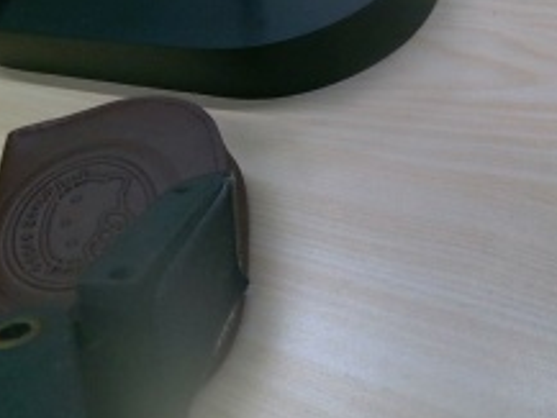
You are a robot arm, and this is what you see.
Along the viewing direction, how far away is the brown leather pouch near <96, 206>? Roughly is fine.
19cm
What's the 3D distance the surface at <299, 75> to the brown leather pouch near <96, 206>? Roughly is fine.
10cm
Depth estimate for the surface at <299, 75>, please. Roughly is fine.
23cm
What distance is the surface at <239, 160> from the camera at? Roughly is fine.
23cm
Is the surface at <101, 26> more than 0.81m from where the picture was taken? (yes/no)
no
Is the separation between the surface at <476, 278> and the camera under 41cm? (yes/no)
yes
